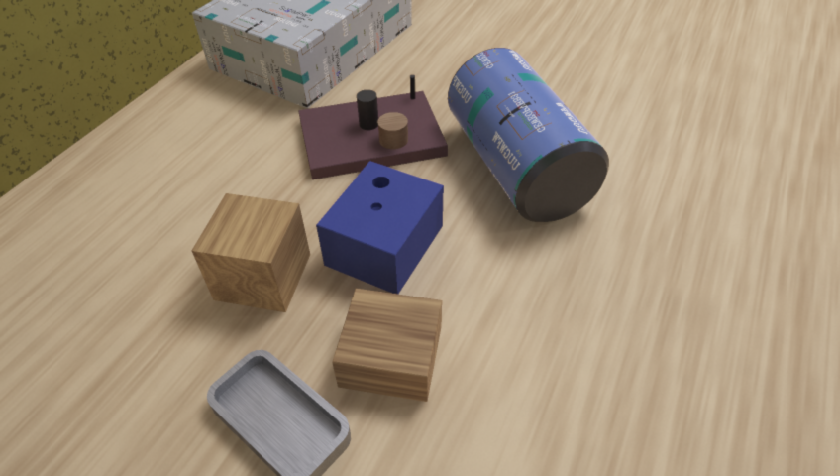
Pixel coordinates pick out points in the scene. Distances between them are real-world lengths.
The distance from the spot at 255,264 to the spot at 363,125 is 17 cm.
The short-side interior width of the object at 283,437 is 3 cm.
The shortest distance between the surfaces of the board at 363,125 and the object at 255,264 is 7 cm.
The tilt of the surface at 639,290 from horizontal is 0 deg.
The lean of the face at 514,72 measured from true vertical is 87 deg.
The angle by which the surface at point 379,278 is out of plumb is 0 deg.
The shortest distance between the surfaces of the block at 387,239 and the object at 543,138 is 4 cm.
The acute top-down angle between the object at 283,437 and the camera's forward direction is 49 deg.
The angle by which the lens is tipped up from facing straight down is 42 deg.
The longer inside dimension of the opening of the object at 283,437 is 7 cm.
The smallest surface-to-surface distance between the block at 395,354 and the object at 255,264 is 4 cm.
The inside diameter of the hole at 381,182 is 1 cm.
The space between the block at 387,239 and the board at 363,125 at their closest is 3 cm.
